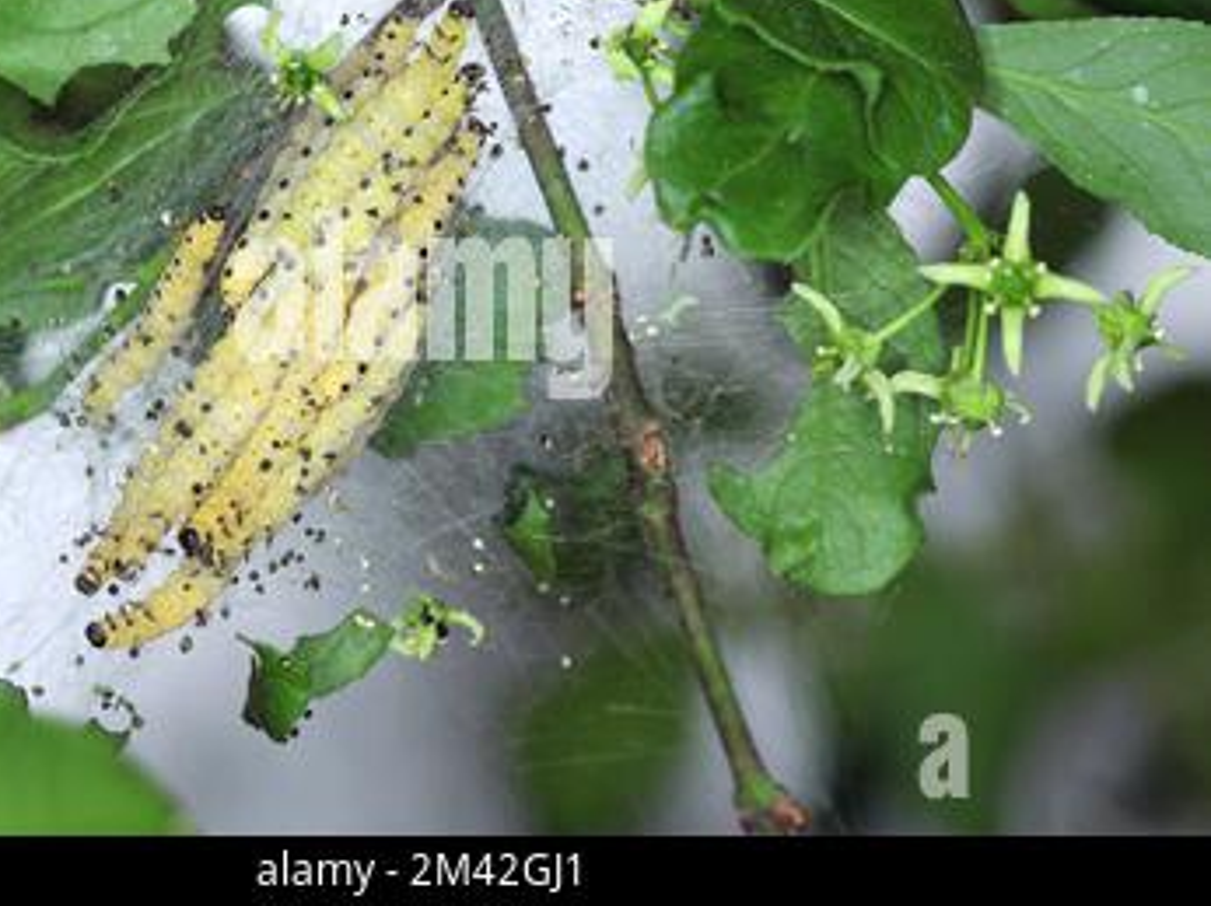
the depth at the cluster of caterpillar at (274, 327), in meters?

The estimated depth of the cluster of caterpillar at (274, 327) from the camera is 0.169 meters.

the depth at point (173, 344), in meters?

The estimated depth of point (173, 344) from the camera is 0.172 meters.

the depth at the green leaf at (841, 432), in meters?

The estimated depth of the green leaf at (841, 432) from the camera is 0.174 meters.

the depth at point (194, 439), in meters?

The estimated depth of point (194, 439) from the camera is 0.171 meters.

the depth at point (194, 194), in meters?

The estimated depth of point (194, 194) from the camera is 0.174 meters.

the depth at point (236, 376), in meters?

The estimated depth of point (236, 376) from the camera is 0.169 meters.

